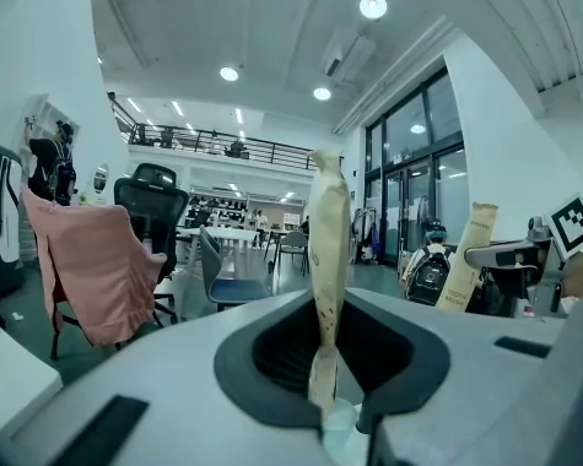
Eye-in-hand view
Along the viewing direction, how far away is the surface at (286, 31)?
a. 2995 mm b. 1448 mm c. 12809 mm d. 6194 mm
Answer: a.
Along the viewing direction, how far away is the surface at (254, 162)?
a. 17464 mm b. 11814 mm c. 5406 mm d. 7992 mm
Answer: c.
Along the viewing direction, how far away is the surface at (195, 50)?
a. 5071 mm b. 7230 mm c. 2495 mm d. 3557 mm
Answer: d.
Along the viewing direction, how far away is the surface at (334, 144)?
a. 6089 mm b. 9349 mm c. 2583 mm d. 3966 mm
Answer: a.
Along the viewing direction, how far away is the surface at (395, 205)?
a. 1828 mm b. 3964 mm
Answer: b.
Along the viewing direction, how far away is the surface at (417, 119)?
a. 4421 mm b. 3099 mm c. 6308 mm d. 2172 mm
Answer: b.
